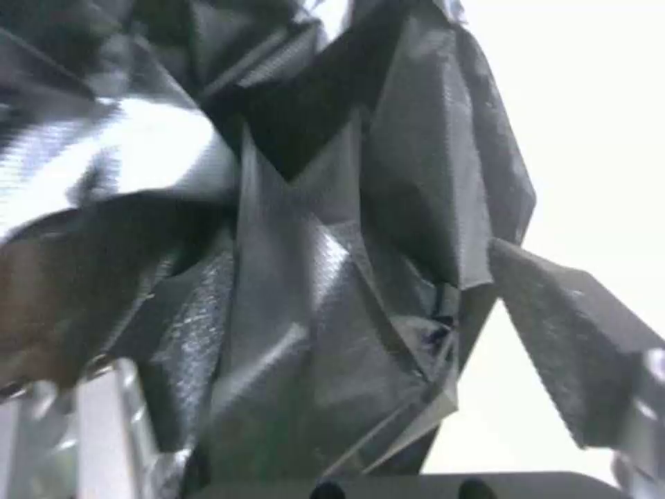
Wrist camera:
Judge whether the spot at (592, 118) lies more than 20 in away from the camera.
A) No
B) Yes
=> A
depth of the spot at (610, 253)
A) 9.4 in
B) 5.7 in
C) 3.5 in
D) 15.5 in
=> A
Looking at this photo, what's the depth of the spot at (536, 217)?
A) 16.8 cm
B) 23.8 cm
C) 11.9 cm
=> B
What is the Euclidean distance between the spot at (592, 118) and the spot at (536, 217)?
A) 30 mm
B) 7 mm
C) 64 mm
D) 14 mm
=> C
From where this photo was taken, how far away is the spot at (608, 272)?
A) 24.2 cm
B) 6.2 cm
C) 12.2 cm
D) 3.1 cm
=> A
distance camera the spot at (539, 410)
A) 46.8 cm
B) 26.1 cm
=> B
